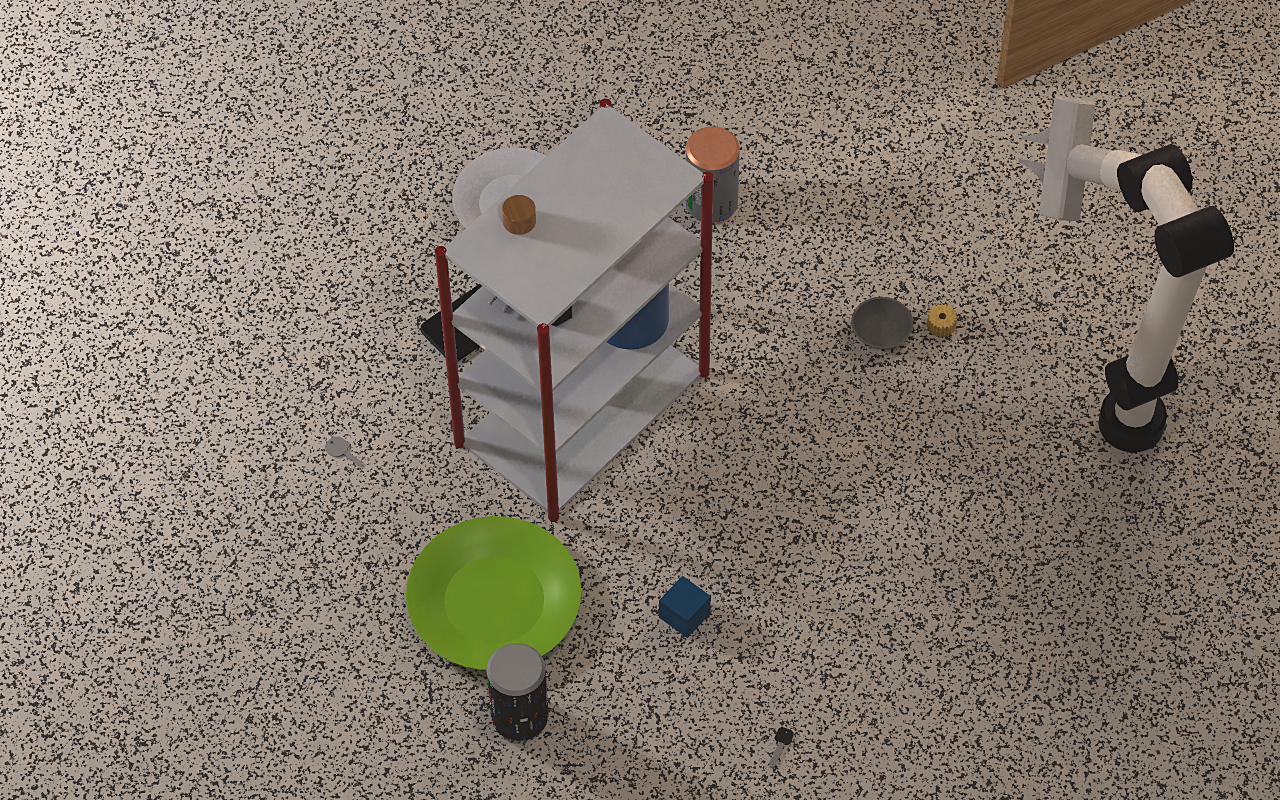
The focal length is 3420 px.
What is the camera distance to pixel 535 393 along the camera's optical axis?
157.31 inches

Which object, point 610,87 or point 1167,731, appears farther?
point 610,87

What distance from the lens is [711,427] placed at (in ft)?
13.568

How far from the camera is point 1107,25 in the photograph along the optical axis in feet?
14.472

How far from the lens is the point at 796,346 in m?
4.197

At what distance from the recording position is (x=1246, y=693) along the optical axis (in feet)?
12.929

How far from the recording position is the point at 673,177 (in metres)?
3.828

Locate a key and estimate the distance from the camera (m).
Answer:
[781,741], 3.909 m

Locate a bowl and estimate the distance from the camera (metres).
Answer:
(882, 322), 4.209 metres

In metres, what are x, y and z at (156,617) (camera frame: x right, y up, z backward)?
(-0.565, -0.254, -4.003)

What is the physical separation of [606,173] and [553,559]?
48.5cm

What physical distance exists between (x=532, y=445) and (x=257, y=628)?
40.0cm

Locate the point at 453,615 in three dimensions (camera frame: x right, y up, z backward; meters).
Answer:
(-0.218, -0.252, -3.997)

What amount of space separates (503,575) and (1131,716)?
29.43 inches

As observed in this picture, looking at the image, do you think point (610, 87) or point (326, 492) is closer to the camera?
point (326, 492)

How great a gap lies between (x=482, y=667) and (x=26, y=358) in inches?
28.38

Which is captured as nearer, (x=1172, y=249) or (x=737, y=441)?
(x=1172, y=249)

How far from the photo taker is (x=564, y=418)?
3.977 meters

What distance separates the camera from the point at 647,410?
4.140 metres
